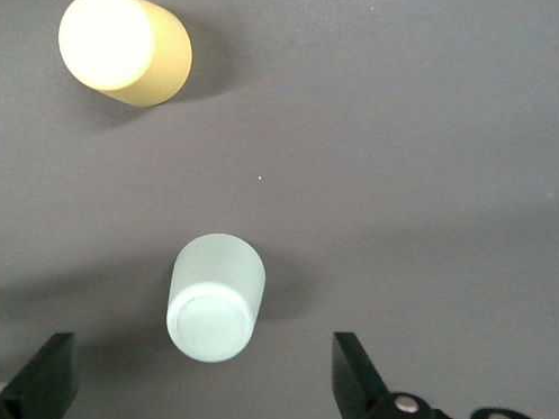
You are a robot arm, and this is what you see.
How wide is the yellow cup at (125, 46) where the fingers would close on it? 5.9 cm.
